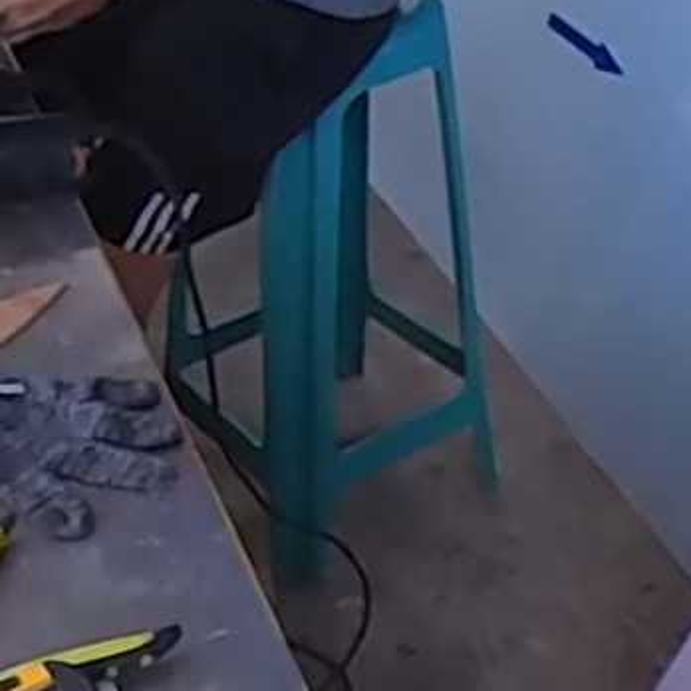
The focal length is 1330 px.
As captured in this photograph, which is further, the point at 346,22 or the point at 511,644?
the point at 511,644

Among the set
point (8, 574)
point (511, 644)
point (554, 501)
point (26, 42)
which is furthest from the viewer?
point (554, 501)

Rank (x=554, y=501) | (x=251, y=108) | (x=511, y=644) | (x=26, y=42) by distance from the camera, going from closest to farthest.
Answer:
(x=26, y=42) < (x=251, y=108) < (x=511, y=644) < (x=554, y=501)

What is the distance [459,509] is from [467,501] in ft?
0.059

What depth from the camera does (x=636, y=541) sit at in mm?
1807

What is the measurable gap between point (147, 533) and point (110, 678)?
11.1cm

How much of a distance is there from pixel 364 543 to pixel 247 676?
1.100 m

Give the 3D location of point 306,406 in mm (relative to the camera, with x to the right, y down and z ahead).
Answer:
(-49, 77, 1677)

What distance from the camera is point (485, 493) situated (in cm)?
184.4

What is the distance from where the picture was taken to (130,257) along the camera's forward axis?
1364 mm

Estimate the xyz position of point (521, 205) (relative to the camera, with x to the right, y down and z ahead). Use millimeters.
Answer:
(257, -205, 2015)

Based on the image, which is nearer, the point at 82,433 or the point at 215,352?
the point at 82,433

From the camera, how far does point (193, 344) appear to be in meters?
1.939

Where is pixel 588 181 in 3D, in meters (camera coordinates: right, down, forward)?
(0.366, -0.246, 2.080)

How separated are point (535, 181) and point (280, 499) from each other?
66.7 centimetres

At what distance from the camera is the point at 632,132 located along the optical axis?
2085 millimetres

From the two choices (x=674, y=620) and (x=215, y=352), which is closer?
(x=674, y=620)

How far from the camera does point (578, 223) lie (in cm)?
208.7

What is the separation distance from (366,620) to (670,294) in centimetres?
83.1

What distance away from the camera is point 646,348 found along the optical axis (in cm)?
218.2

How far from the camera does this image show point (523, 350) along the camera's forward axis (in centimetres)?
206.5

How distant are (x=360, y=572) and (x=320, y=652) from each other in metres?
0.146

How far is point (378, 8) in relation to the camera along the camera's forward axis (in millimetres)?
1422
